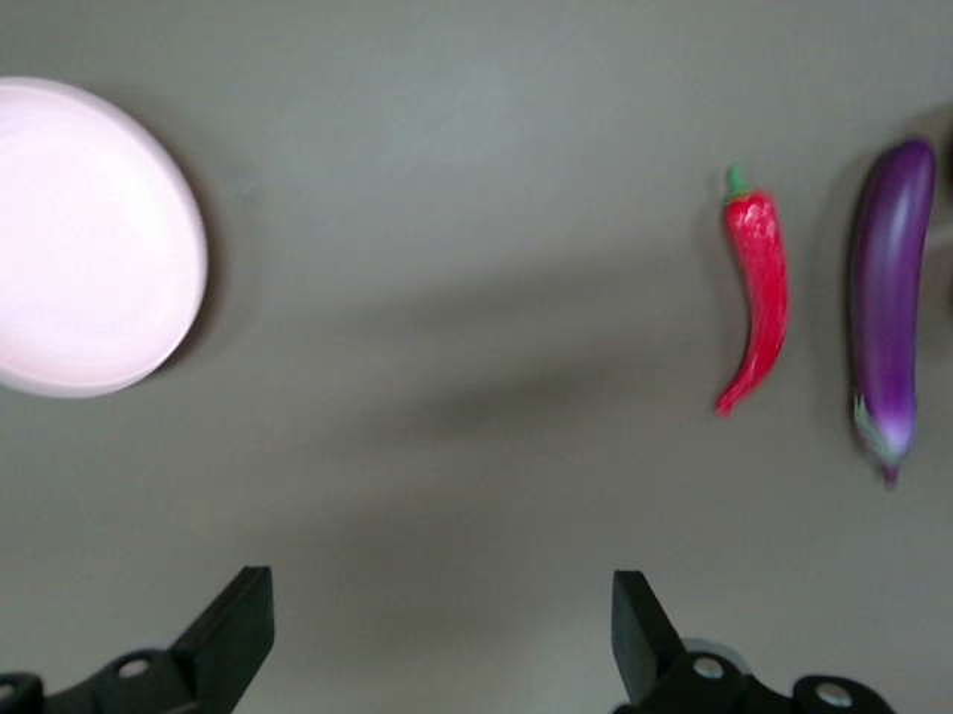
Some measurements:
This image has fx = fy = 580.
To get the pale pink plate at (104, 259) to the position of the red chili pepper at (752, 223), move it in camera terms 43.7 centimetres to the right, 2.1 centimetres up and 1.2 centimetres back.
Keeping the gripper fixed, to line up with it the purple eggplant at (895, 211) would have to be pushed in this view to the left.
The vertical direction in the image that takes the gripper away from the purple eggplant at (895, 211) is down.
